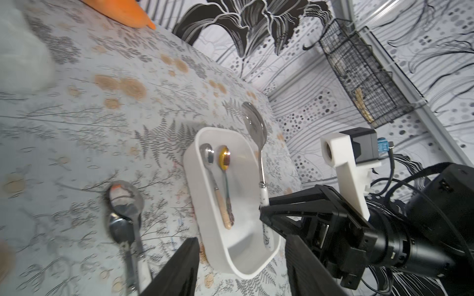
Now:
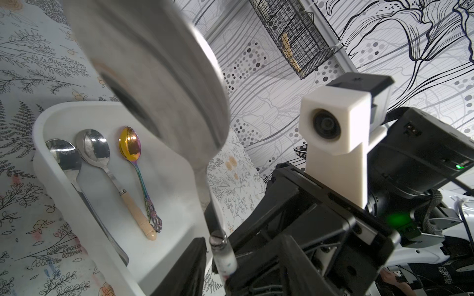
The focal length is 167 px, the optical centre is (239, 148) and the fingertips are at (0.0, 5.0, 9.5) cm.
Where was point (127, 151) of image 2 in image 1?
[222, 162]
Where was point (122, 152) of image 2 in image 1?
[219, 162]
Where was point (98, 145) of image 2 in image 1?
[210, 154]
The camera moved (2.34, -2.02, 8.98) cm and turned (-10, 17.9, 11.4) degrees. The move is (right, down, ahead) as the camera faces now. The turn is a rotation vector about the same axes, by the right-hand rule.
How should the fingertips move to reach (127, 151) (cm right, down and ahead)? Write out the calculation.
Same point in image 1: (222, 162)
Lens distortion: small
Without the rotation = (222, 162) rotated by (10, -17.9, -11.4) degrees = (166, 142)
Disparity in x = 166 - 127 = 39 px
Pixels from centre = 166 - 239 = -73 px
Depth = (focal length · move right - pixels from centre · move ahead) / disparity = (167 · 2.34 - (-73) · 8.98) / 39 = (390.78 - (-655.54)) / 39 = 1046.32 / 39 = 26.8 cm
Right of the camera ≈ -18.1 cm
Down from the camera ≈ 0.4 cm
From the fingertips = (right, down, depth) - fingertips = (-18.1, 0.4, 26.8) - (0.0, 5.0, 9.5) = (-18.1, -4.6, 17.3) cm
Is that point where the fingertips would close? no
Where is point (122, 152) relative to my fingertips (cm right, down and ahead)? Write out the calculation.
Same point in image 1: (219, 162)
Lens distortion: small
Without the rotation = (219, 162) rotated by (10, -17.9, -11.4) degrees = (163, 142)
Disparity in x = 163 - 122 = 41 px
Pixels from centre = 163 - 239 = -76 px
Depth = (focal length · move right - pixels from centre · move ahead) / disparity = (167 · 2.34 - (-76) · 8.98) / 41 = (390.78 - (-682.48)) / 41 = 1073.26 / 41 = 26.2 cm
Right of the camera = (x - centre x) · depth / focal length = (122 - 239) · 26.2 / 167 = -18.4 cm
Down from the camera = (y - centre y) · depth / focal length = (152 - 148) · 26.2 / 167 = 0.6 cm
From the fingertips = (right, down, depth) - fingertips = (-18.4, 0.6, 26.2) - (0.0, 5.0, 9.5) = (-18.4, -4.4, 16.7) cm
Is that point where the fingertips would close? no
